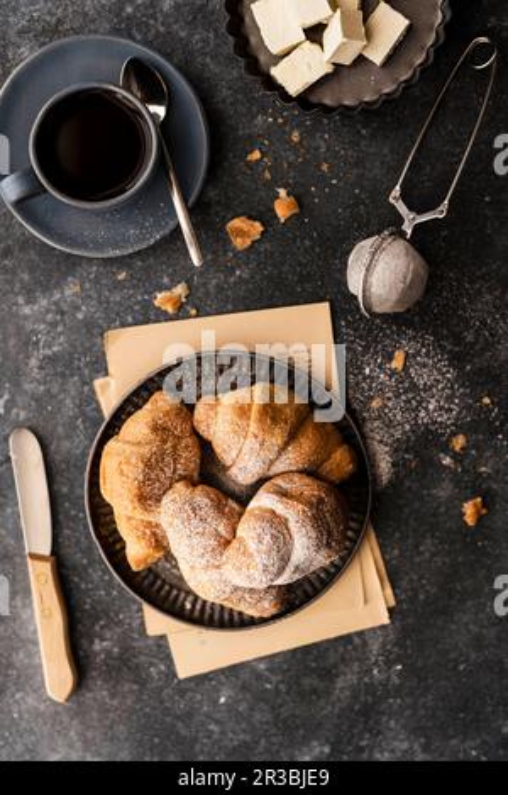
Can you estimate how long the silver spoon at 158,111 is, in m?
0.143 m
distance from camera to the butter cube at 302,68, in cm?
86.0 cm
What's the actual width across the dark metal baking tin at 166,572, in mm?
188 mm
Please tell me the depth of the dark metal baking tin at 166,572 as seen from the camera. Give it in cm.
90.6 cm
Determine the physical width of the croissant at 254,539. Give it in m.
0.080 m
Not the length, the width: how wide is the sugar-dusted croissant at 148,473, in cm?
6.3 cm
